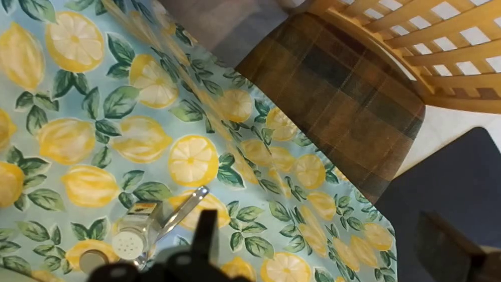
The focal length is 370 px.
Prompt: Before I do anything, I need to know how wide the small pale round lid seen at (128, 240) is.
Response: 38 mm

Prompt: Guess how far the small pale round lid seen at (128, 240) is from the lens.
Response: 457 mm

